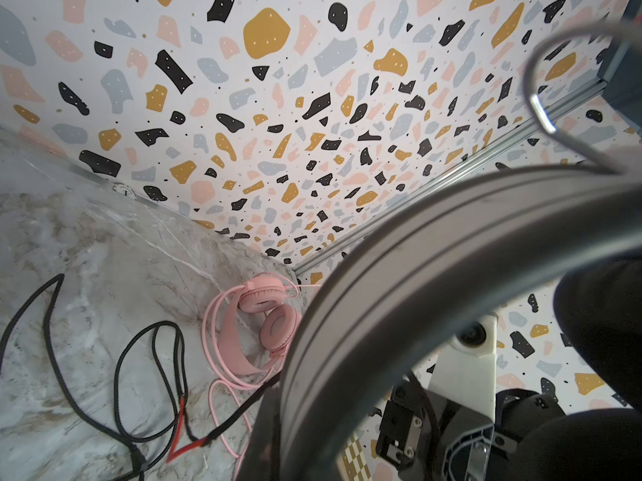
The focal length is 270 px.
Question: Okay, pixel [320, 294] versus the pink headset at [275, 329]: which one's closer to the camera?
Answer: pixel [320, 294]

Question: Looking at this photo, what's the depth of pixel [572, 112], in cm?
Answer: approximately 79.8 centimetres

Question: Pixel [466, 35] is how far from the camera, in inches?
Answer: approximately 20.9 inches

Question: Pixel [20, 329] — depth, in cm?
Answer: approximately 23.4 centimetres

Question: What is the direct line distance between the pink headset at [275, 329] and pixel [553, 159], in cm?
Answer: approximately 83.0 centimetres

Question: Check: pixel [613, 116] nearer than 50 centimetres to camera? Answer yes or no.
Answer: no

